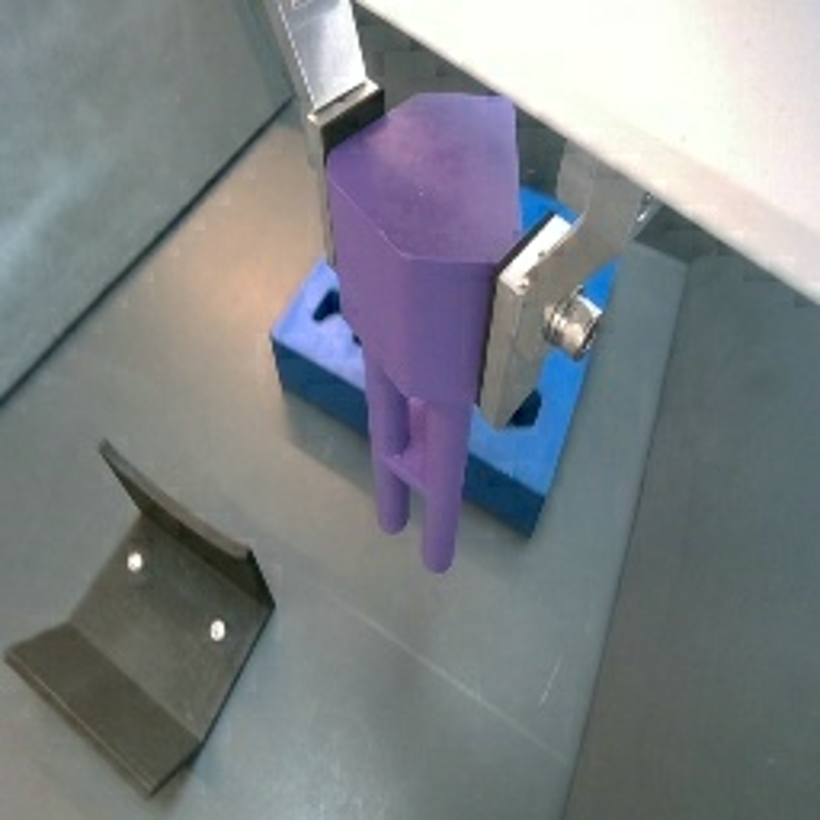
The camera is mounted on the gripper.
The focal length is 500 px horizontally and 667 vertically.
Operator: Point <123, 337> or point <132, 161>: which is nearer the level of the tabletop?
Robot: point <123, 337>
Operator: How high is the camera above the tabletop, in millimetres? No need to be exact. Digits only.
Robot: 343
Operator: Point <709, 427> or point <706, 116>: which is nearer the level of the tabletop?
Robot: point <709, 427>
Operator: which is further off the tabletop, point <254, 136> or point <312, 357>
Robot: point <312, 357>
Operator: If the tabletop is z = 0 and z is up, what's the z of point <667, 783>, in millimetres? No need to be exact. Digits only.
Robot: 49
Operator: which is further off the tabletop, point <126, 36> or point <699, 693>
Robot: point <126, 36>
